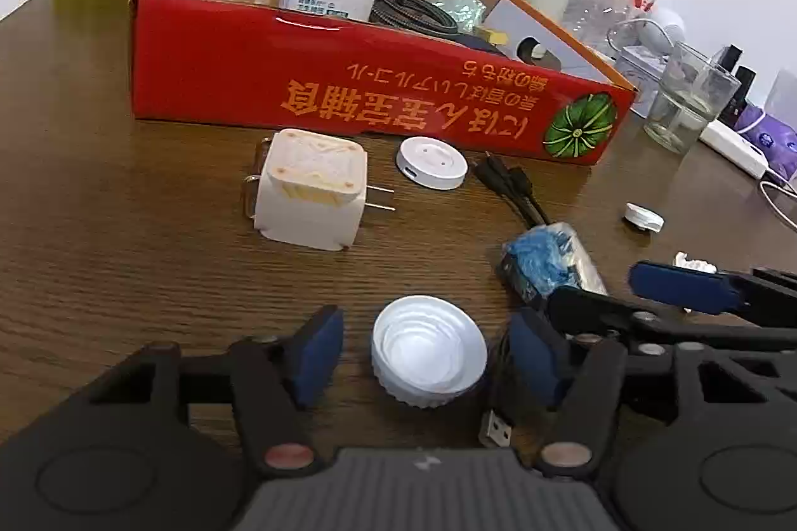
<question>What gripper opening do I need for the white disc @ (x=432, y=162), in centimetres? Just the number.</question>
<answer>4.0</answer>
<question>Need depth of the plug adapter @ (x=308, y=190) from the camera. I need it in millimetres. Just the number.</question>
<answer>177</answer>
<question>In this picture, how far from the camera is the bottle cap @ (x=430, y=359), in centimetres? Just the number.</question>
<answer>15.6</answer>
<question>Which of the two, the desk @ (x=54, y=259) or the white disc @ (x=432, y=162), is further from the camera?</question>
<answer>white disc</answer>
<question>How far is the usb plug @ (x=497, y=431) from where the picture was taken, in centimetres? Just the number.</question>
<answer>14.3</answer>
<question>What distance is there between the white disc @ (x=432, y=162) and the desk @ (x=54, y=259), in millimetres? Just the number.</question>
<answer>196</answer>
